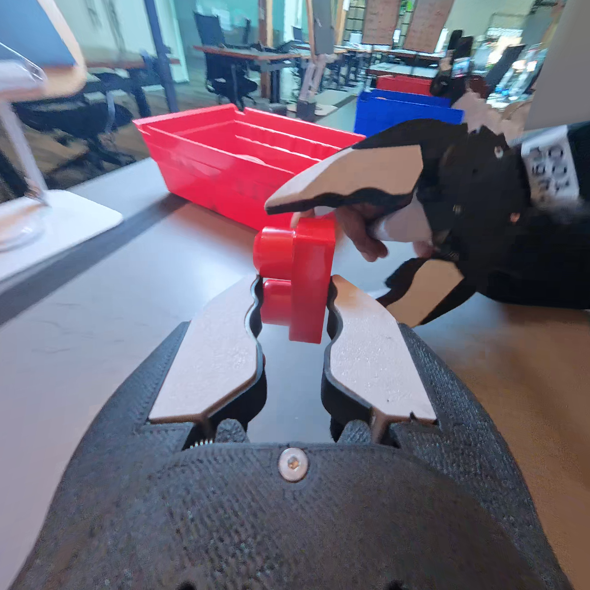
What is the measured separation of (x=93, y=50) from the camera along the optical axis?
155.6cm

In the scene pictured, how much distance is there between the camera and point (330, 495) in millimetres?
46

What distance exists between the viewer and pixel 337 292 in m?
0.111

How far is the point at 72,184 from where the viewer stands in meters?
1.878

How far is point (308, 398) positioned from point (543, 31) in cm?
635.4

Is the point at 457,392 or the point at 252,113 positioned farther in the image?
the point at 252,113

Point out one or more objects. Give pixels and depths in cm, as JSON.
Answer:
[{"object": "blue bin", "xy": [402, 112], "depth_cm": 66.9}, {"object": "open red bin", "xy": [236, 159], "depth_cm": 29.6}, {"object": "grey tabletop", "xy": [112, 303], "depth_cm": 26.0}]

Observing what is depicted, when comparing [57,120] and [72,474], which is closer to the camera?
[72,474]

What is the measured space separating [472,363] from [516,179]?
0.551 feet

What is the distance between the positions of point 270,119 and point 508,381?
1.733ft

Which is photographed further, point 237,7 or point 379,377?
point 237,7

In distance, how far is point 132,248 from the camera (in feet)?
1.064

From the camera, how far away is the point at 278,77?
131.28 inches

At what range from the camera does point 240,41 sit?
397.0 cm

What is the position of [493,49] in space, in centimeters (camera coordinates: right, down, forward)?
(303.3, -374.6, 377.9)

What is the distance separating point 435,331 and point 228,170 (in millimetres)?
312

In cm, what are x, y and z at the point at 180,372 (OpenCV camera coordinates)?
(-3.4, 2.3, 7.3)

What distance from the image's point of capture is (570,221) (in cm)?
24.6
